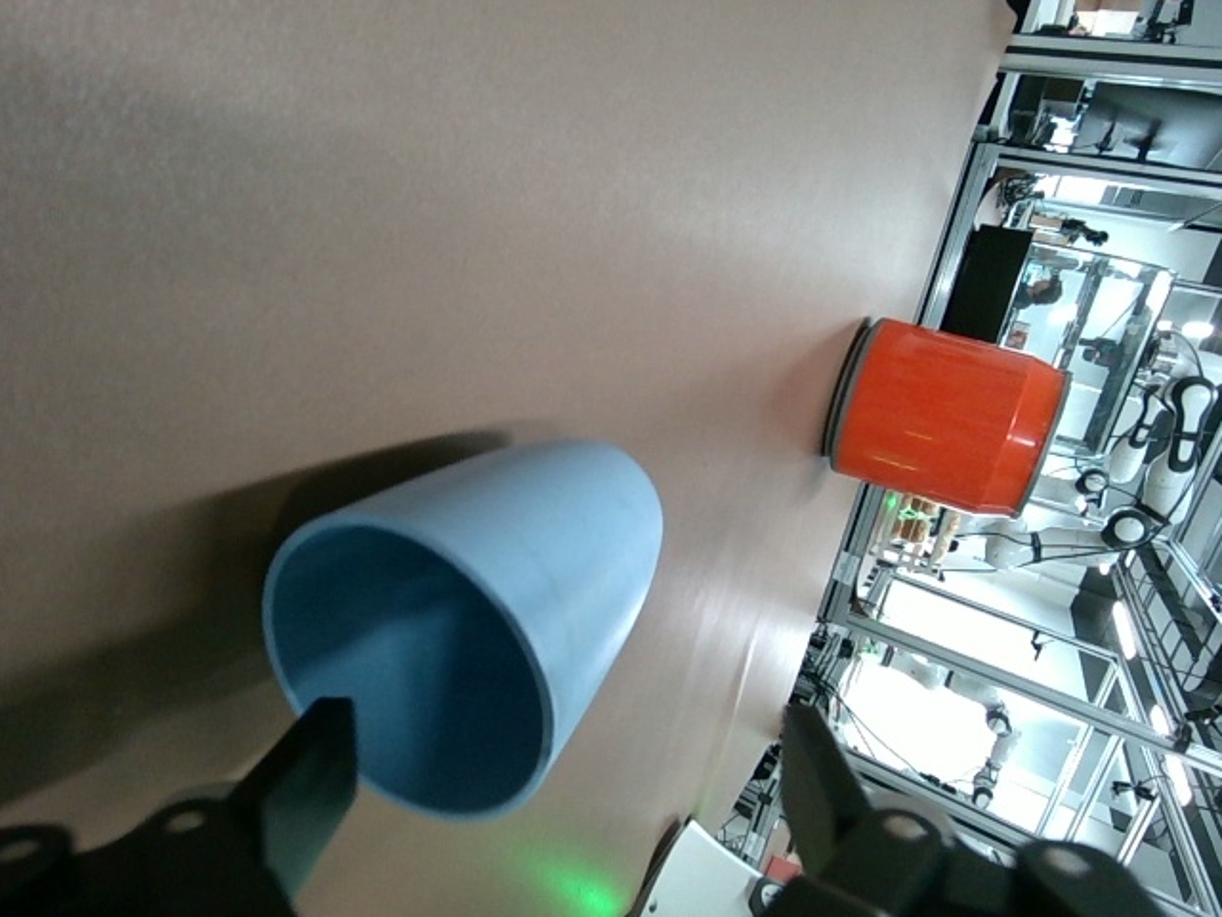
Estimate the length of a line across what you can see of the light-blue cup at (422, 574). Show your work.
Actual size ≈ 7.8 cm
Opposite edges: (321, 515), (602, 681)
Size in the image = √((602 − 321)² + (681 − 515)²) = 326 px
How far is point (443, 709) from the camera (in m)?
0.193
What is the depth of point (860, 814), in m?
0.114
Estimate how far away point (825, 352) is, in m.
0.679
